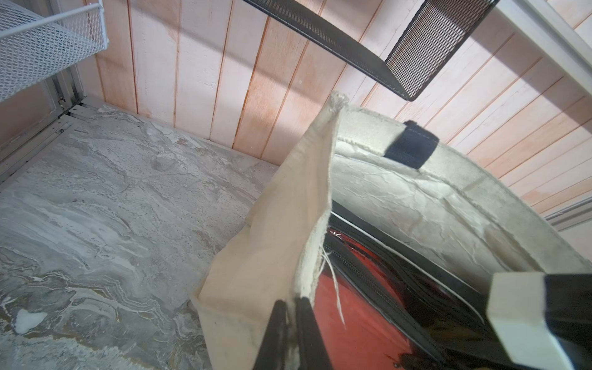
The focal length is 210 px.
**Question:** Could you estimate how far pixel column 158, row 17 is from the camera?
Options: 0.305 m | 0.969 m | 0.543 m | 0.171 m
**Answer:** 0.305 m

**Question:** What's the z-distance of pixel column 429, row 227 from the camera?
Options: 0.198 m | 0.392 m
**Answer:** 0.198 m

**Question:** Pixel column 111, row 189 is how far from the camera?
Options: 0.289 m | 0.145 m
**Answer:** 0.289 m

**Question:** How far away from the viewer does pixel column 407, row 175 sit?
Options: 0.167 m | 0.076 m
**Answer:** 0.167 m

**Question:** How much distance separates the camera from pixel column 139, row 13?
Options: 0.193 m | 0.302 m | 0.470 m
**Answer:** 0.302 m

